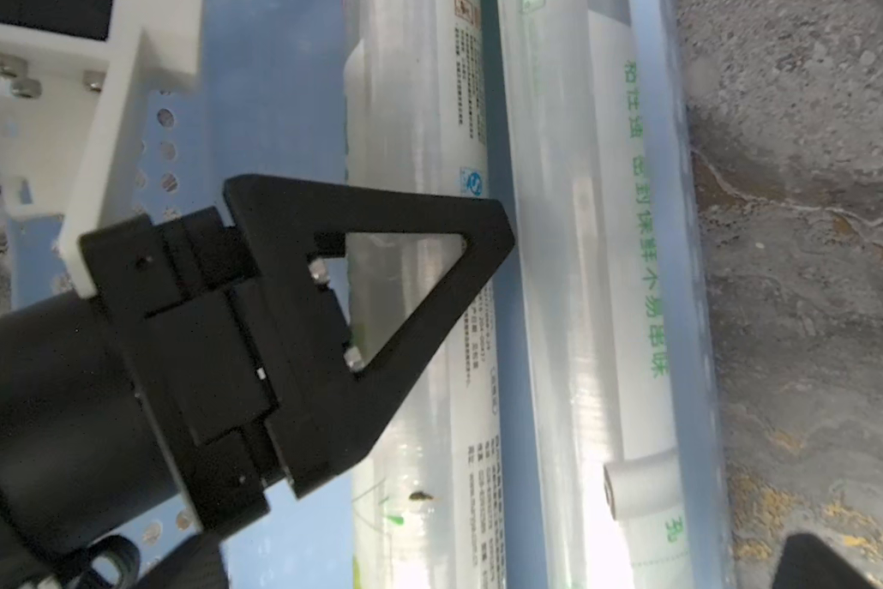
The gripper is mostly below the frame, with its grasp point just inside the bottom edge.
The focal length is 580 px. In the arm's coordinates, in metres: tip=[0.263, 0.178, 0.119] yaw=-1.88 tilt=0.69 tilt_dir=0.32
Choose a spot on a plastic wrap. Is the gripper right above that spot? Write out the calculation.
Plastic wrap: pixel (427, 490)
Spot straight below the gripper: (621, 469)
Offset right in the image ≈ -0.055 m
Offset up in the image ≈ -0.010 m
Image right, in the arm's axes = (cos(yaw), sin(yaw)) = (cos(-1.88), sin(-1.88)) = (-0.304, -0.953)
Image up, in the arm's axes = (-sin(yaw), cos(yaw)) = (0.953, -0.304)
Move = offset right * image right + offset up * image up = -0.055 * (-0.304, -0.953) + (-0.010) * (0.953, -0.304) = (0.007, 0.055) m
Goal = tip + move = (0.263, 0.178) + (0.007, 0.055) = (0.270, 0.233) m
Length of the move = sqrt(0.007^2 + 0.055^2) = 0.055 m
Lined up (within 0.02 m)? 0.055 >= 0.02, so no
